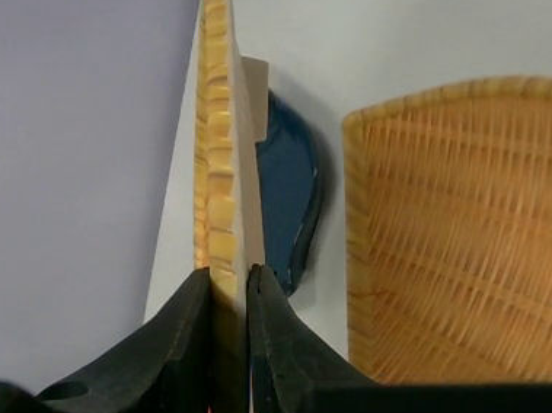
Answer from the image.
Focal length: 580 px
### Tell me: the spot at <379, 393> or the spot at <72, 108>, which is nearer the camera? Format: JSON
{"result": "spot at <379, 393>"}

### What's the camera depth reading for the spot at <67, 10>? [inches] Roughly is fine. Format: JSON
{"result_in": 26}

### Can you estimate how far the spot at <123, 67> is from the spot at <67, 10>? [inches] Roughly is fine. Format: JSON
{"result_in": 4}

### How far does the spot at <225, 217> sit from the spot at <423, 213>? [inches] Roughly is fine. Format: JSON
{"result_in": 9}

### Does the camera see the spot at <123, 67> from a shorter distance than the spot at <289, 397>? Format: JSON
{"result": false}

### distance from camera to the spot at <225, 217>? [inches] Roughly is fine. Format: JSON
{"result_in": 5}

